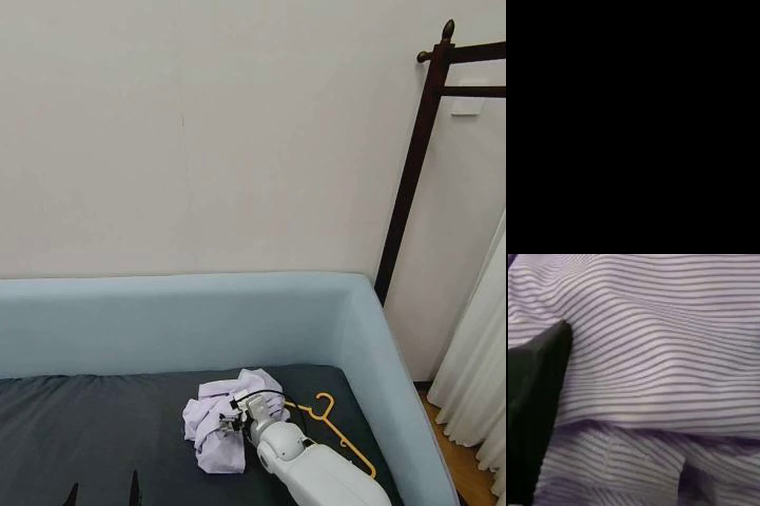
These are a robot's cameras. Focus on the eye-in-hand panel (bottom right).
The spot at pixel (722, 383) has a depth from the camera of 125 millimeters.
The depth at the spot at pixel (634, 464) is 129 millimeters.
Between the spot at pixel (638, 420) and the spot at pixel (533, 298), the distance is 68 millimeters.
Taking depth into account, the spot at pixel (648, 440) and the spot at pixel (634, 464) are 9 millimeters apart.
The camera is separated from the spot at pixel (638, 420) by 124 millimeters.
From where the picture was taken, the spot at pixel (625, 360) is about 131 millimeters away.
